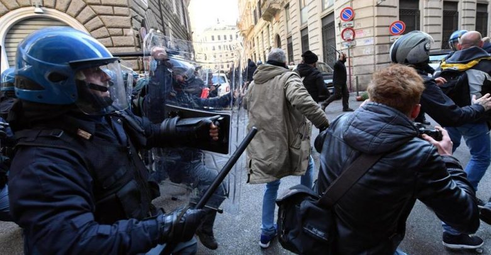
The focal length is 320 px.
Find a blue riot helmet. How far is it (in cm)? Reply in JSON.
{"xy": [69, 71], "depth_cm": 111.2}
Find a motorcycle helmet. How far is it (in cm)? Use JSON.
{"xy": [411, 48], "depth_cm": 199.3}
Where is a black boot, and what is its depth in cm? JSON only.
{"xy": [208, 232], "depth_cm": 217.2}
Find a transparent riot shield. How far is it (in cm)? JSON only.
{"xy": [192, 101], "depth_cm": 165.8}
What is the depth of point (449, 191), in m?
1.177
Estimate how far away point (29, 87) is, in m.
1.068
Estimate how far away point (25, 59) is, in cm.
107.7
